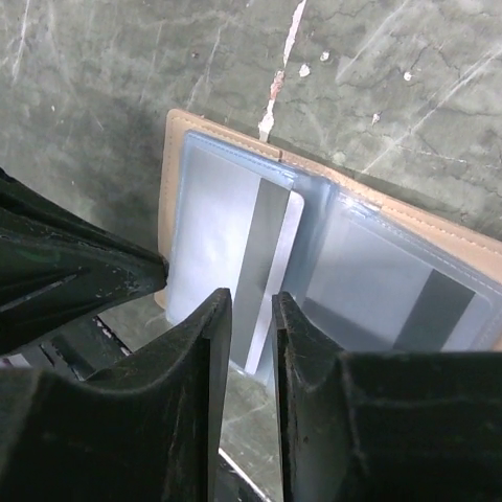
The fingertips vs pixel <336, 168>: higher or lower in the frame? Lower.
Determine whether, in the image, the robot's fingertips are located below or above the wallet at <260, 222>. Below.
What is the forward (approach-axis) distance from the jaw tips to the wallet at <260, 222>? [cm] Roughly 2.2 cm.
